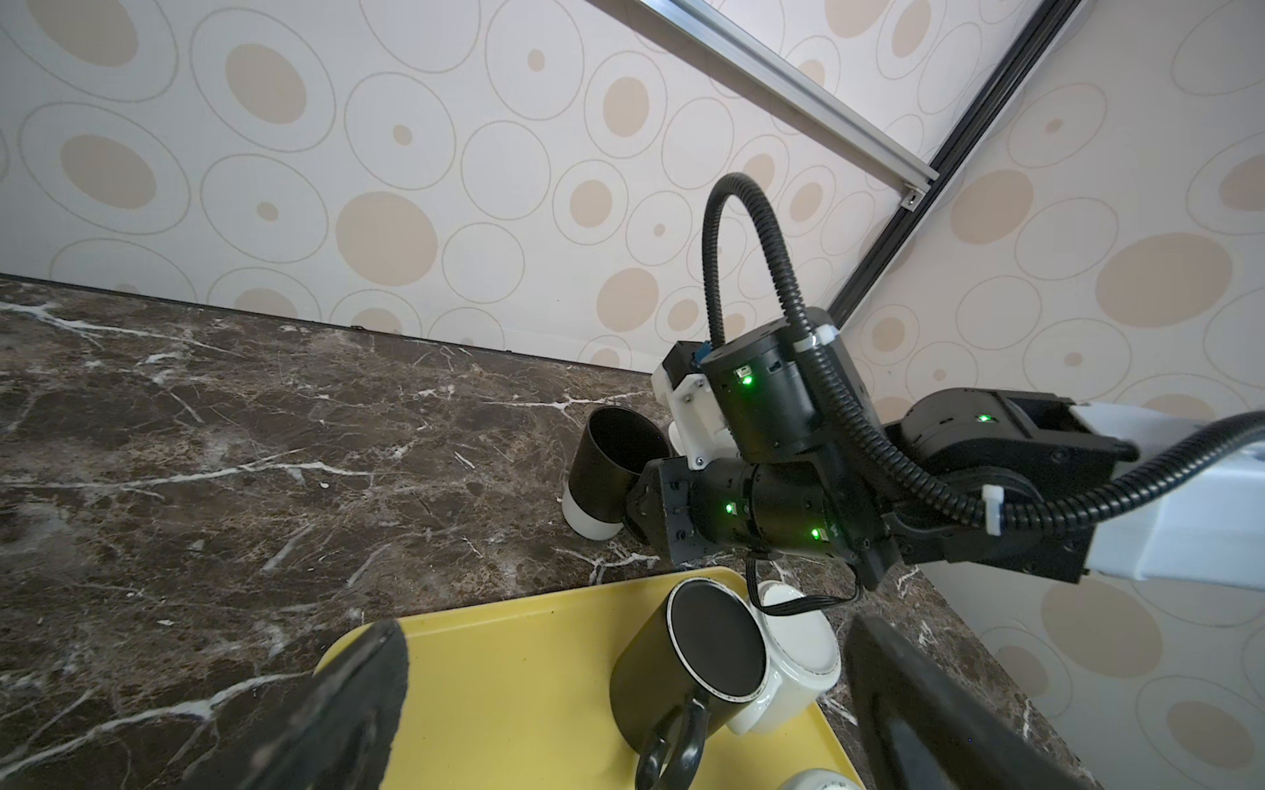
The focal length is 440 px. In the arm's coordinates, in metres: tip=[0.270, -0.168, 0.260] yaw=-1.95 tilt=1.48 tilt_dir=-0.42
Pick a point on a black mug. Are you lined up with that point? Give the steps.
Black mug: pixel (692, 667)
Where the gripper would land if lowered vertically: below the picture
Error right in the picture ≈ 0.116 m
Error up in the picture ≈ 0.093 m
Picture right, in the arm's axes = (cos(yaw), sin(yaw)) = (cos(-1.95), sin(-1.95)) = (-0.370, -0.929)
Picture up, in the arm's axes = (-sin(yaw), cos(yaw)) = (0.929, -0.370)
Move = error right · picture right + error up · picture up = 0.116 · (-0.370, -0.929) + 0.093 · (0.929, -0.370) = (0.043, -0.142) m
New position = tip + move = (0.270, -0.168) + (0.043, -0.142) = (0.313, -0.310) m
Length of the move = √(0.043² + (-0.142)²) = 0.148 m
Lined up (within 0.02 m)? 0.148 ≥ 0.02, so no
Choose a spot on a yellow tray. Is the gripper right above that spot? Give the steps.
Yellow tray: pixel (507, 719)
Where the gripper would land if lowered vertically: below the picture
Error right in the picture ≈ 0.027 m
Error up in the picture ≈ 0.091 m
Picture right, in the arm's axes = (cos(yaw), sin(yaw)) = (cos(-1.95), sin(-1.95)) = (-0.370, -0.929)
Picture up, in the arm's axes = (-sin(yaw), cos(yaw)) = (0.929, -0.370)
Move = error right · picture right + error up · picture up = 0.027 · (-0.370, -0.929) + 0.091 · (0.929, -0.370) = (0.075, -0.059) m
New position = tip + move = (0.270, -0.168) + (0.075, -0.059) = (0.345, -0.227) m
Length of the move = √(0.075² + (-0.059)²) = 0.095 m
Lined up (within 0.02 m)? 0.095 ≥ 0.02, so no
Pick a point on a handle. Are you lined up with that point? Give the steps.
Handle: pixel (687, 742)
Where the gripper would land if lowered vertically: below the picture
Error right in the picture ≈ 0.116 m
Error up in the picture ≈ 0.062 m
Picture right, in the arm's axes = (cos(yaw), sin(yaw)) = (cos(-1.95), sin(-1.95)) = (-0.370, -0.929)
Picture up, in the arm's axes = (-sin(yaw), cos(yaw)) = (0.929, -0.370)
Move = error right · picture right + error up · picture up = 0.116 · (-0.370, -0.929) + 0.062 · (0.929, -0.370) = (0.015, -0.131) m
New position = tip + move = (0.270, -0.168) + (0.015, -0.131) = (0.285, -0.299) m
Length of the move = √(0.015² + (-0.131)²) = 0.132 m
Lined up (within 0.02 m)? 0.132 ≥ 0.02, so no
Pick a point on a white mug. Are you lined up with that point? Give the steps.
White mug: pixel (801, 643)
Where the gripper would land if lowered vertically: below the picture
Error right in the picture ≈ 0.225 m
Error up in the picture ≈ 0.139 m
Picture right, in the arm's axes = (cos(yaw), sin(yaw)) = (cos(-1.95), sin(-1.95)) = (-0.370, -0.929)
Picture up, in the arm's axes = (-sin(yaw), cos(yaw)) = (0.929, -0.370)
Move = error right · picture right + error up · picture up = 0.225 · (-0.370, -0.929) + 0.139 · (0.929, -0.370) = (0.046, -0.260) m
New position = tip + move = (0.270, -0.168) + (0.046, -0.260) = (0.316, -0.428) m
Length of the move = √(0.046² + (-0.260)²) = 0.264 m
Lined up (within 0.02 m)? 0.264 ≥ 0.02, so no
